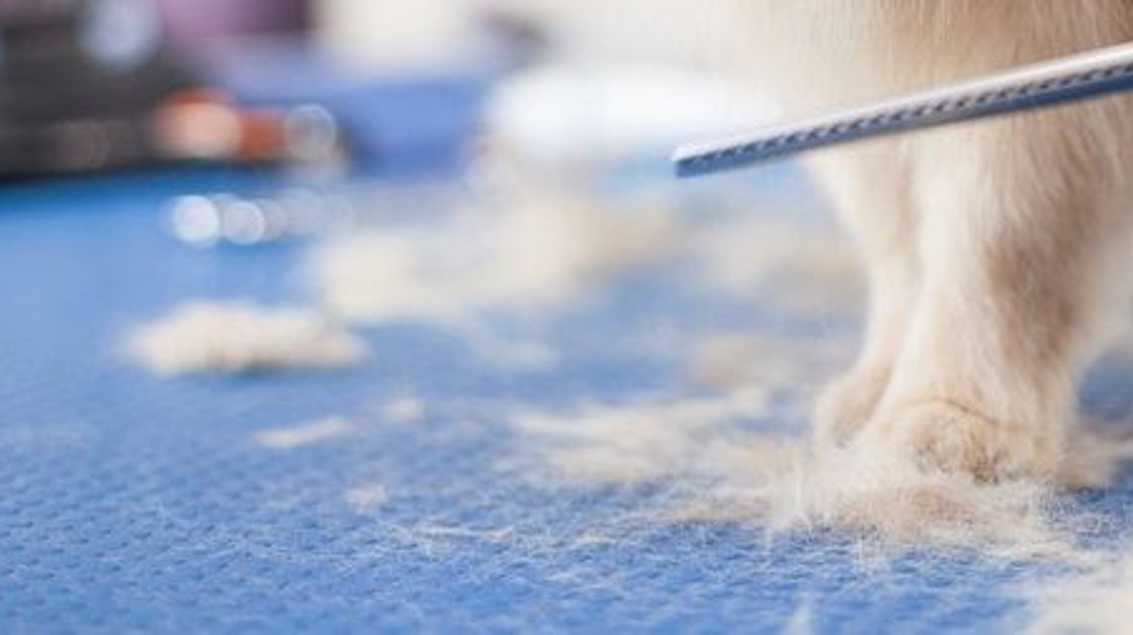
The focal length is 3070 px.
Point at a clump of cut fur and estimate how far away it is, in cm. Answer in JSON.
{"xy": [242, 340], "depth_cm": 74.8}
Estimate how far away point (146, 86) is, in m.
1.097
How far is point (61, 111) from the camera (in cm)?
106.3
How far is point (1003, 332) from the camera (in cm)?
66.2
